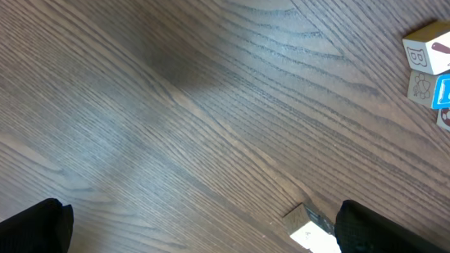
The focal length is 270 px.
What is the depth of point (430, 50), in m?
0.208
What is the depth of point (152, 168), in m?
0.298
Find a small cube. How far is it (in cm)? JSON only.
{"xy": [430, 42], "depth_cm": 20.6}
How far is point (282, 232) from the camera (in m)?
0.326
